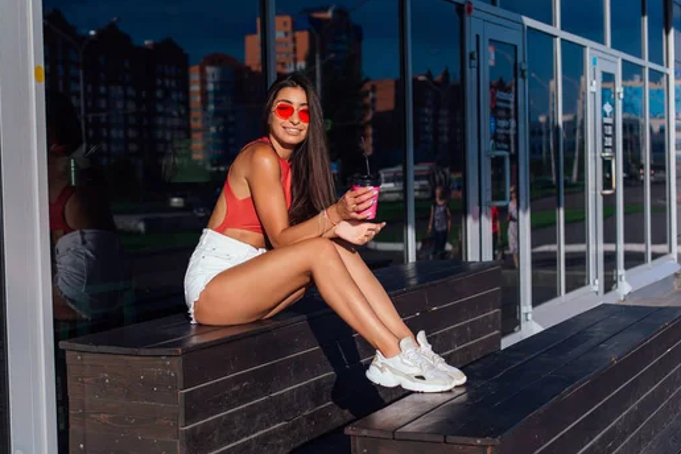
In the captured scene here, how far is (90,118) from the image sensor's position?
3733mm

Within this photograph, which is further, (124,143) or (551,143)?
(551,143)

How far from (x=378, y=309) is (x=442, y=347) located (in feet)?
4.39

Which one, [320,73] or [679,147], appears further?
[679,147]

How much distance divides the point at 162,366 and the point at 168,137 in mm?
1157

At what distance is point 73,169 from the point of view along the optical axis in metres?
3.77

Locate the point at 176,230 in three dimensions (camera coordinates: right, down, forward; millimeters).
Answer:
(-636, 13, 4218)

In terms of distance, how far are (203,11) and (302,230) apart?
111 centimetres

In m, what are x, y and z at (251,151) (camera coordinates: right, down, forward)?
(-0.31, -0.26, 3.79)

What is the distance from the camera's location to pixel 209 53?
426cm

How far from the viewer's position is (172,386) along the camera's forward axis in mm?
3179

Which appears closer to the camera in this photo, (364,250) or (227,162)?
(227,162)

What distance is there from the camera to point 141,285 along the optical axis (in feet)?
13.4

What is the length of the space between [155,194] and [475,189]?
128 inches

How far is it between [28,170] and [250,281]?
795 millimetres

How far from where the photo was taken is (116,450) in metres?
3.26

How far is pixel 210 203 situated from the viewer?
440cm

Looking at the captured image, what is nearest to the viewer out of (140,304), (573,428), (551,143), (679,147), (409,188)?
(573,428)

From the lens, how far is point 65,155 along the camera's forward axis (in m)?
3.72

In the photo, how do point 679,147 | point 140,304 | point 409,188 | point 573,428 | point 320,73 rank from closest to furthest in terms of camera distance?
point 573,428
point 140,304
point 320,73
point 409,188
point 679,147

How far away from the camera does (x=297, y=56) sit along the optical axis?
16.4ft

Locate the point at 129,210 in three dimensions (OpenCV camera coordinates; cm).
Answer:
(-76, -6, 393)

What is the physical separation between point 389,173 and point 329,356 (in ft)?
6.95
